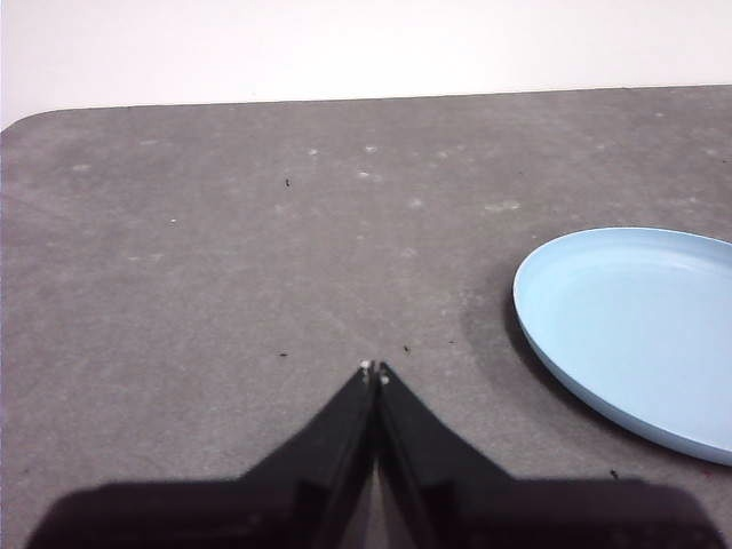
i need the depth for the spot at pixel column 209, row 237

Looks like 0.415 metres.

what is distance of the spot at pixel column 586, row 277 to the camera

Depth: 0.360 metres.

Report the depth value at the spot at pixel column 208, row 310.

It's about 0.337 metres away.

So which is further, the spot at pixel column 178, row 329 or the spot at pixel column 149, row 30?

The spot at pixel column 149, row 30, by depth.

how far away is the spot at pixel column 610, row 452 from the camera in this shot

Estimated at 0.249 metres.

In this image, is the spot at pixel column 550, row 165 over 1 metre away from the camera?

no

what is distance between the spot at pixel column 610, row 452 and the spot at pixel column 149, row 30

Just about 0.694 metres.

What's the spatial distance between the spot at pixel column 586, row 277 and the spot at pixel column 178, row 329?

Close to 0.272 metres.

